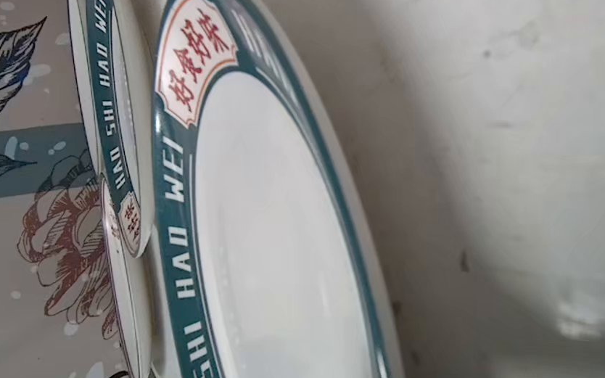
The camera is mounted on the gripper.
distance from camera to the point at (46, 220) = 0.762 metres
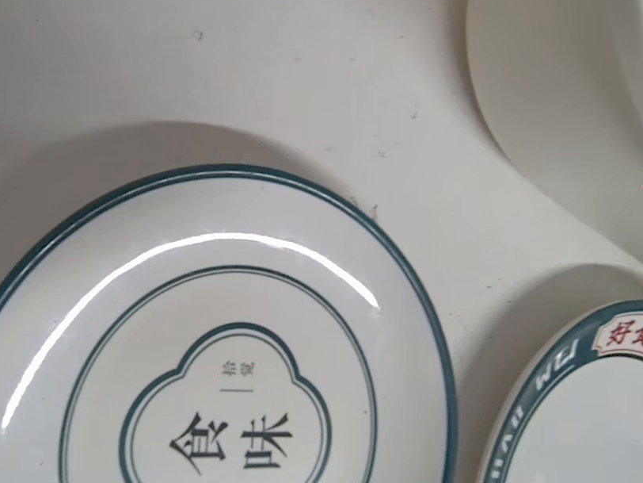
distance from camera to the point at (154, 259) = 0.174 metres
